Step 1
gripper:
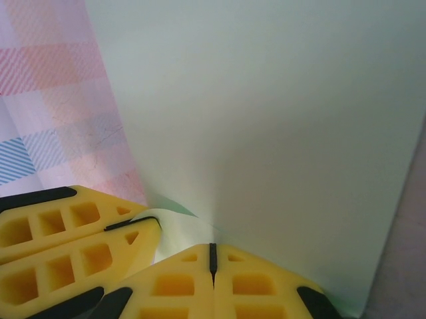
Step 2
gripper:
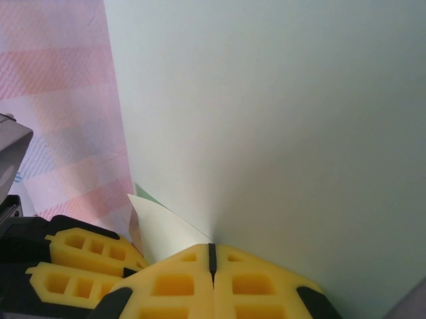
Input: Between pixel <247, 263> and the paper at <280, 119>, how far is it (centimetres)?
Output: I'd say 4.3 cm.
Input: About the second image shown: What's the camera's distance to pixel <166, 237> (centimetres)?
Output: Roughly 12.3 cm from the viewpoint.
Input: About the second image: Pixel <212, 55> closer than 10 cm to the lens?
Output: Yep
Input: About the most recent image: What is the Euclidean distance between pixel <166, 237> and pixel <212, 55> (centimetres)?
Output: It comes to 8.8 cm.
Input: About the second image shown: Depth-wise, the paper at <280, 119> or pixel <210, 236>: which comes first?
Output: Should be the paper at <280, 119>.
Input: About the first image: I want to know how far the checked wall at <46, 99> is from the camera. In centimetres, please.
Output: 21.5 cm, roughly.
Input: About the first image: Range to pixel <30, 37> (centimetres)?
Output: That's 18.0 cm.
